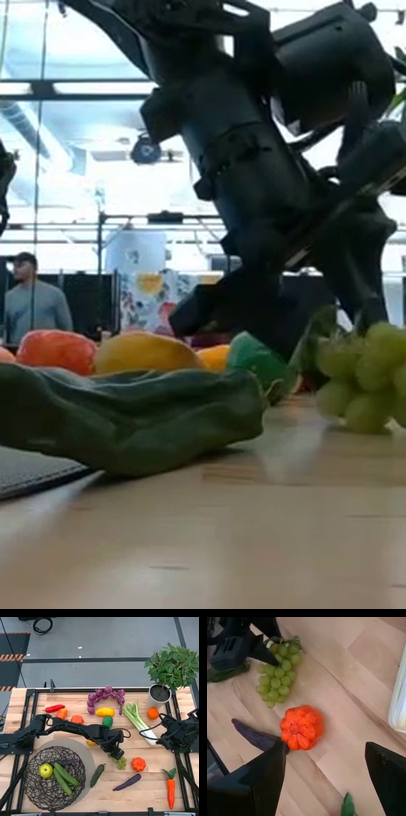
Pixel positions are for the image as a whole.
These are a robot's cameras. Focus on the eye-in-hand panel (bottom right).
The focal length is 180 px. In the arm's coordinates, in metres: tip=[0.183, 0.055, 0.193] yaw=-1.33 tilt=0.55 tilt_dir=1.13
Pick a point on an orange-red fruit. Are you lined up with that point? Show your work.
Orange-red fruit: pixel (300, 726)
Where the gripper would land: (371, 726)
Gap right in the image ≈ -0.103 m
Gap up in the image ≈ 0.001 m
Image right, in the arm's axes = (cos(yaw), sin(yaw)) = (cos(-1.33), sin(-1.33)) = (0.238, -0.971)
Image up, in the arm's axes = (-sin(yaw), cos(yaw)) = (0.971, 0.238)
Move = gap right * image right + gap up * image up = -0.103 * (0.238, -0.971) + 0.001 * (0.971, 0.238) = (-0.024, 0.100) m
Target = tip + move = (0.183, 0.055) + (-0.024, 0.100) = (0.159, 0.155) m
Distance to move = sqrt((-0.024)^2 + 0.100^2) = 0.103 m
Lined up (within 0.02 m)? 0.103 >= 0.02, so no
